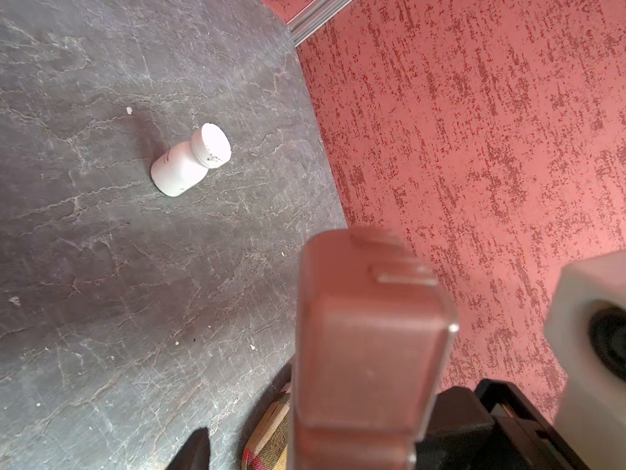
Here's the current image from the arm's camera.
For the TCP to aim directly at the white bottle, the required in-plane correction is 8.8 cm to the left and 4.3 cm up.
Along where the gripper points, the separation between its tips and the white bottle is 21.0 cm.
